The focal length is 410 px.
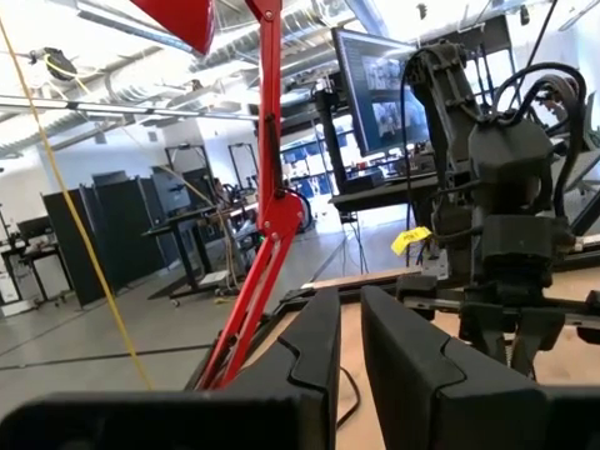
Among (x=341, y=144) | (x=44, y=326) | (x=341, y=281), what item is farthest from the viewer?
(x=44, y=326)

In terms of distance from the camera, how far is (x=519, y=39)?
4791 millimetres

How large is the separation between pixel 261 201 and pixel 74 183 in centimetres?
576.4

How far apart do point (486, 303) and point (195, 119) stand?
5723 mm

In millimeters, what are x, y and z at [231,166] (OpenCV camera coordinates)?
(-929, -794, 5567)

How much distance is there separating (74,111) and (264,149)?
19.077 ft

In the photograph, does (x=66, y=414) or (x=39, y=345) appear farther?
(x=39, y=345)

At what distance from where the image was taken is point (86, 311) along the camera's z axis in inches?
201.85

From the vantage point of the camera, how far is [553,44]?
4716mm

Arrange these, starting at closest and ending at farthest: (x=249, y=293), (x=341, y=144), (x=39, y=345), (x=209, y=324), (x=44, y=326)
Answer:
(x=249, y=293)
(x=341, y=144)
(x=209, y=324)
(x=39, y=345)
(x=44, y=326)

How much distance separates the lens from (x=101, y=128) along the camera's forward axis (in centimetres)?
536.7

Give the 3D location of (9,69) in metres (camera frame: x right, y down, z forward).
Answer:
(-3.035, -1.626, 4.262)

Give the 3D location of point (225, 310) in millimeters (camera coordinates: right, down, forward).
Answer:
(-684, 789, 3737)

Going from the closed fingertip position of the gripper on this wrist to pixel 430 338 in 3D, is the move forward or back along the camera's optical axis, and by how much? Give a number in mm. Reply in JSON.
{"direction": "back", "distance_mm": 37}

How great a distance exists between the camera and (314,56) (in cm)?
501.7

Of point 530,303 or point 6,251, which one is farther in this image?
point 6,251

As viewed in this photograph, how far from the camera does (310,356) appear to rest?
0.07 metres

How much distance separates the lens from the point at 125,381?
9.109 feet

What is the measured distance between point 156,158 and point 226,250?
187.7cm

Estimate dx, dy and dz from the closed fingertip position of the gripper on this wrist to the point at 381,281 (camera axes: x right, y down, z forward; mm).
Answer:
(153, 95, 706)

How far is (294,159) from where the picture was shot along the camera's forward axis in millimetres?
4696

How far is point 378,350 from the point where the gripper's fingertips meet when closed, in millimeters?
25

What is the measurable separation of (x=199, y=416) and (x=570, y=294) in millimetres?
677

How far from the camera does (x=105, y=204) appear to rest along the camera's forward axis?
523.5cm

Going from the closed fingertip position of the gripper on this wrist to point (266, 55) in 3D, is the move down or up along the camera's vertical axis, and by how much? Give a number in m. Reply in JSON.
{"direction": "up", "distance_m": 0.191}

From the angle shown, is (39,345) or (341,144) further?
(39,345)

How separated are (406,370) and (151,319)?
436.1 centimetres
